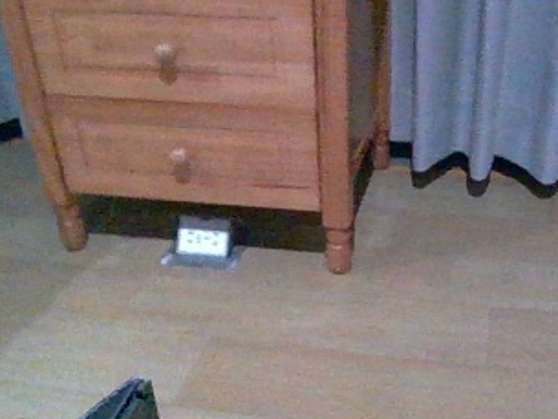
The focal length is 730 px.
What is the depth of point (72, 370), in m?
0.903
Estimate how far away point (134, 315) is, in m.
0.998
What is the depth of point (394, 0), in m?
1.129
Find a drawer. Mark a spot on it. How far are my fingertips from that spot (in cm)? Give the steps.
Where the fingertips would meet: pixel (445, 406), depth ~ 10.0 cm
Drawer: pixel (108, 41), depth ~ 91.2 cm
Forward = object depth - fingertip depth = 91.2 - 10.0 = 81.2 cm
Right of the fingertips ~ -35.9 cm
Down from the fingertips ~ -27.6 cm
Distance = sqrt(forward**2 + right**2 + down**2) = sqrt(81.2**2 + (-35.9)**2 + (-27.6)**2) = 93.0 cm
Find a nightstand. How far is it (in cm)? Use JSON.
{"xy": [198, 41], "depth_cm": 89.7}
